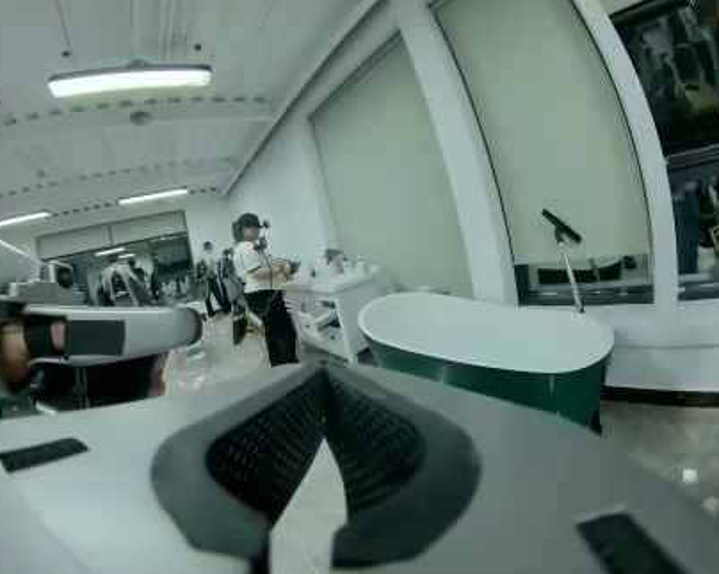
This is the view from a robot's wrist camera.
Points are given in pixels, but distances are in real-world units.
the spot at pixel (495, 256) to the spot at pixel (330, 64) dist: 2.05 metres.
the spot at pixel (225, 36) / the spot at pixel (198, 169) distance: 2.78 metres.
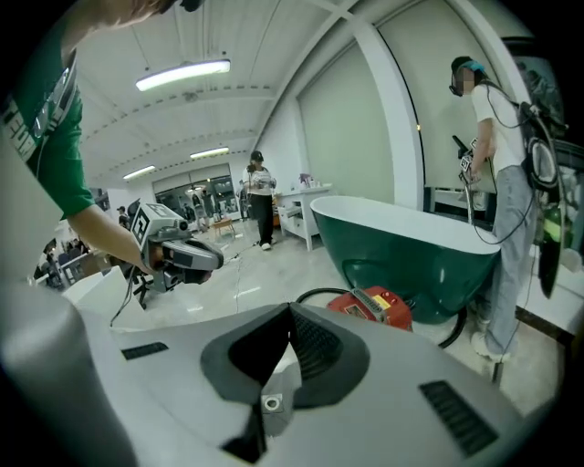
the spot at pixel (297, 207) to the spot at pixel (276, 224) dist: 1.19 metres.
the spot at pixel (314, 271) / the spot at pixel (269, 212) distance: 1.12 metres.
